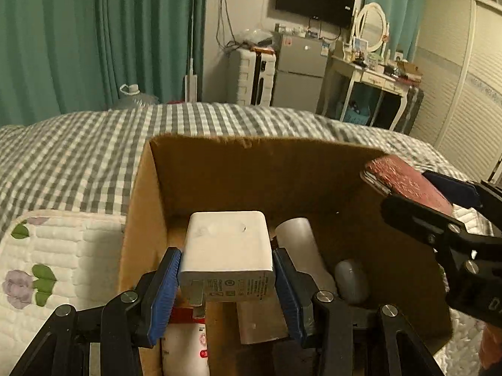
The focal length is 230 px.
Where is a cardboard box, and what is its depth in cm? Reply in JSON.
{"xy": [285, 179], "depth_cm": 20.9}
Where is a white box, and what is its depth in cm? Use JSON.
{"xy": [227, 255], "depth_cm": 11.0}
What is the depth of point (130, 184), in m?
0.257
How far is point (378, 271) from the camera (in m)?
0.186
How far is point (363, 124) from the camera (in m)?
1.743
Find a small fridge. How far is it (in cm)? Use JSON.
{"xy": [301, 58], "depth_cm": 141.3}
